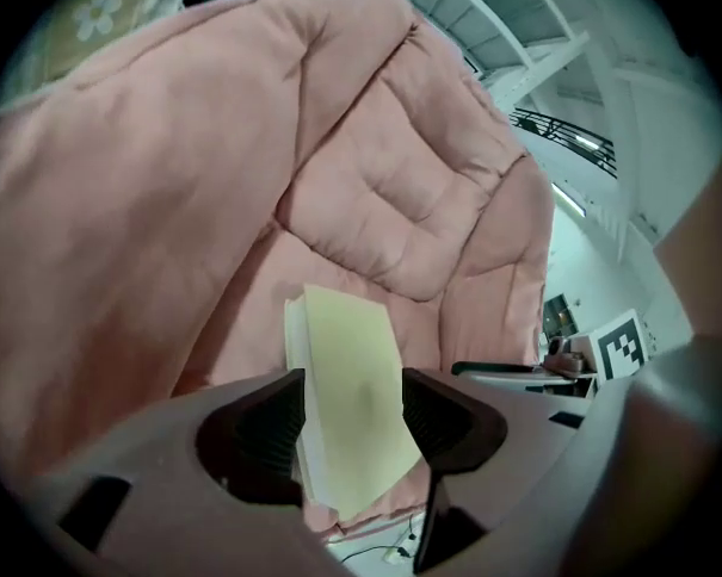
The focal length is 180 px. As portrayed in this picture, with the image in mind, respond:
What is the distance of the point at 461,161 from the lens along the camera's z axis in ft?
0.906

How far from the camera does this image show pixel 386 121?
0.216 meters

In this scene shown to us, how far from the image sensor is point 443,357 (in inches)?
11.81

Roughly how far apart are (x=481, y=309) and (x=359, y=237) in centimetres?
25.1

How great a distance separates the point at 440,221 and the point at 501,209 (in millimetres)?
157

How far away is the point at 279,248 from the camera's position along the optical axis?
20.9 cm

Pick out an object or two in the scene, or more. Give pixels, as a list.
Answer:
- book [340, 336]

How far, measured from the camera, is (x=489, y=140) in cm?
24.7

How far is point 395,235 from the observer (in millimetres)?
311

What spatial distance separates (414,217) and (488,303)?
210 millimetres

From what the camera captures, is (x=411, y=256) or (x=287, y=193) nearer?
(x=287, y=193)

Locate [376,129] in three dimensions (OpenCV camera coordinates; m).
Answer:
(0.025, -0.241, 0.217)

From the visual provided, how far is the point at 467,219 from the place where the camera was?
1.054ft

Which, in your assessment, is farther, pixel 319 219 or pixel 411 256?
pixel 411 256

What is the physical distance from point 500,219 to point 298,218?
0.392m

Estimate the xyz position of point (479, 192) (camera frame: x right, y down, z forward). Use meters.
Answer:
(0.245, -0.197, 0.307)

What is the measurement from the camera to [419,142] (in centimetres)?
25.4

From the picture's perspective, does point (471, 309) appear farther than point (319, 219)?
Yes
